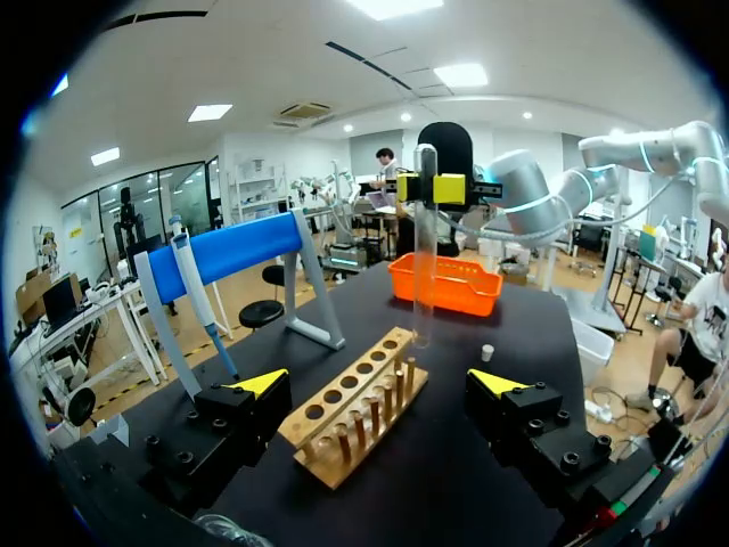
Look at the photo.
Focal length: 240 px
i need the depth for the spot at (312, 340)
50.0 cm
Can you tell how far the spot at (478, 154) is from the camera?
419.4 cm
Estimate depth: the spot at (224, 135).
332.9 cm
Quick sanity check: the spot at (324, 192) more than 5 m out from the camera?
no
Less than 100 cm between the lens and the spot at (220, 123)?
no
